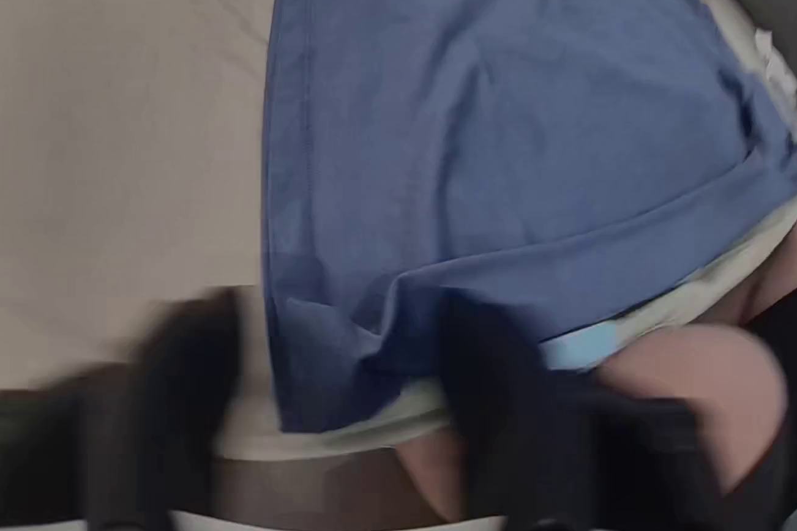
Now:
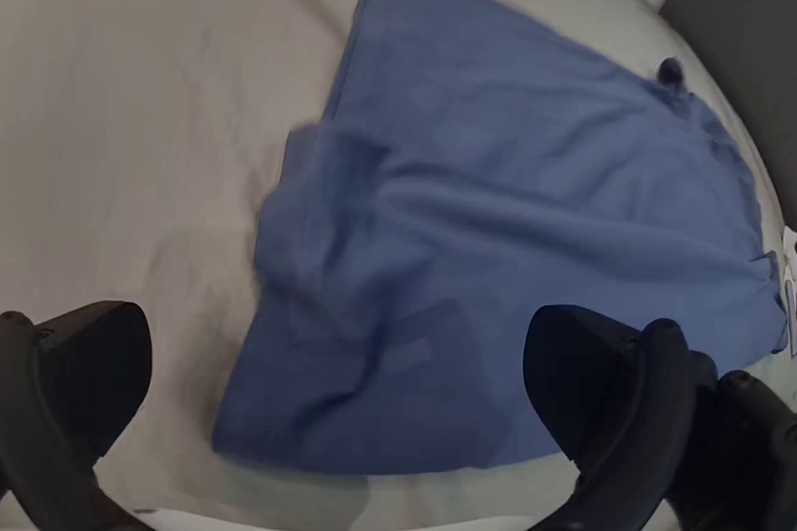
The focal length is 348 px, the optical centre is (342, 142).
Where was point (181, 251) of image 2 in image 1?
[210, 65]
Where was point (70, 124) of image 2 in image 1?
[110, 38]
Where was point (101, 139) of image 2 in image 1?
[136, 35]
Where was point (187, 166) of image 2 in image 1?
[201, 27]
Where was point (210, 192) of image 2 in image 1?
[221, 34]
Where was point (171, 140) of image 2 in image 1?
[185, 20]
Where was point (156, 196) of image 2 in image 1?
[185, 47]
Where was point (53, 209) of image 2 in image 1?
[113, 80]
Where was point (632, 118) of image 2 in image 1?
out of view
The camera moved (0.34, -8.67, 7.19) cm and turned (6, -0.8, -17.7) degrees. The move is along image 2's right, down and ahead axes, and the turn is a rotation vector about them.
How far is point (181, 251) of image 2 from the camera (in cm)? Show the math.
Same point in image 1: (210, 65)
Lens distortion: too large to triangulate
Estimated depth ≈ 12.1 cm
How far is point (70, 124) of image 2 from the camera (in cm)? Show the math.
Same point in image 1: (110, 38)
Lens distortion: too large to triangulate
Estimated depth ≈ 13.8 cm
